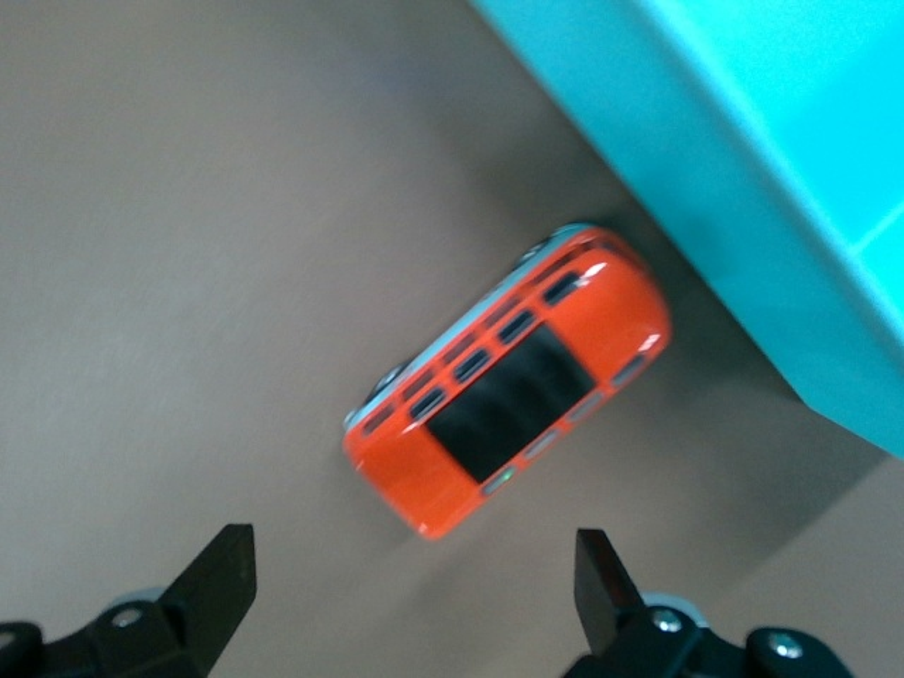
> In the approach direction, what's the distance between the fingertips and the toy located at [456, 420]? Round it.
Around 1 cm.
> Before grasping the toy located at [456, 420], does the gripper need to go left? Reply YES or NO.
NO.
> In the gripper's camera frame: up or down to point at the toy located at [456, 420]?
Up.
